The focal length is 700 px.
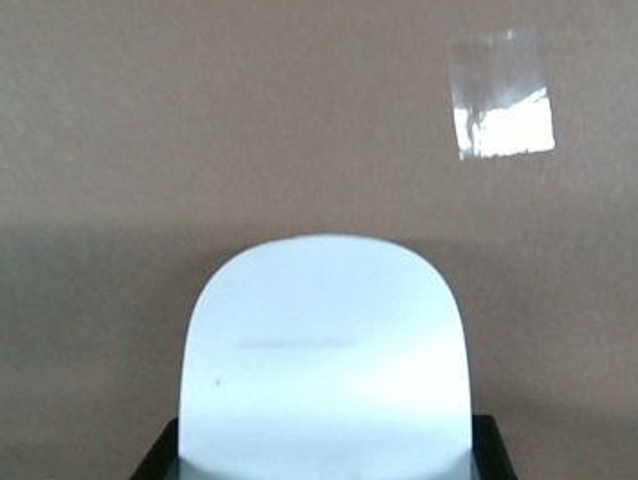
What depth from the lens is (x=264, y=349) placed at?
14.5 centimetres

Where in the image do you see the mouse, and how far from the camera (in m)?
[327,396], 0.144 m

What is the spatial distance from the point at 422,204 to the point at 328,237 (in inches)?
1.16

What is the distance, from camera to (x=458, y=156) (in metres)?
0.165

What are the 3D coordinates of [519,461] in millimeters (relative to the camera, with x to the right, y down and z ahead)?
(49, 53, 170)

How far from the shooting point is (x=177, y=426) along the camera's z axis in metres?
0.159

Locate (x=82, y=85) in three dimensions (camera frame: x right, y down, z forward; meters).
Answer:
(-0.056, -0.037, 0.169)

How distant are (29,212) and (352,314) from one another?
0.273ft

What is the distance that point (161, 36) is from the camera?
167mm

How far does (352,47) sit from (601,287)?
3.29 inches

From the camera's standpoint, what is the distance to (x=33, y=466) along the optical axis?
17.7 cm

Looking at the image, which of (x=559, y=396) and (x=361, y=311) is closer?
(x=361, y=311)

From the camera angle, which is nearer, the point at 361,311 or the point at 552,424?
the point at 361,311

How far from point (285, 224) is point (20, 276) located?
0.064 m

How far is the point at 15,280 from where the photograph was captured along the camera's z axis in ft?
0.570

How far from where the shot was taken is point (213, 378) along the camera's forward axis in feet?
0.474

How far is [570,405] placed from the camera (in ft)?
0.551
